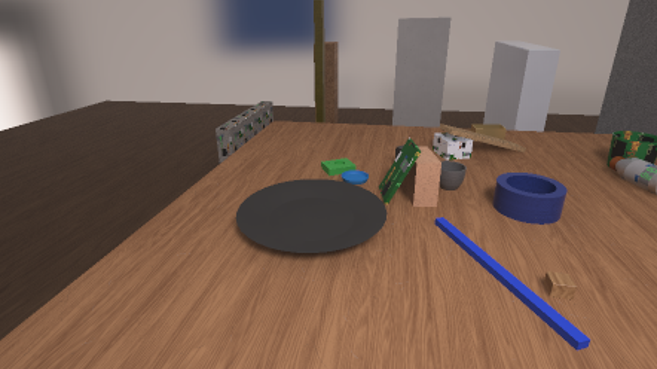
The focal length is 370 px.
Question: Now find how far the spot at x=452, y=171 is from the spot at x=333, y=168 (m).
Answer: 0.243 m

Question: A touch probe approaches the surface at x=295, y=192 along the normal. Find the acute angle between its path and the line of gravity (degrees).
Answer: 16 degrees

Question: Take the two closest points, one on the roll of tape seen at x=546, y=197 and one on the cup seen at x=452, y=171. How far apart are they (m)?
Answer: 0.059 m

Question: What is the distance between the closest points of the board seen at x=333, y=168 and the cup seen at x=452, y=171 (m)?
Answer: 0.169 m

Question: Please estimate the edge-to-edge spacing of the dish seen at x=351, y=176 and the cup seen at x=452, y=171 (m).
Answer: 0.132 m

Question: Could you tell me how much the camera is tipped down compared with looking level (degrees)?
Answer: 25 degrees

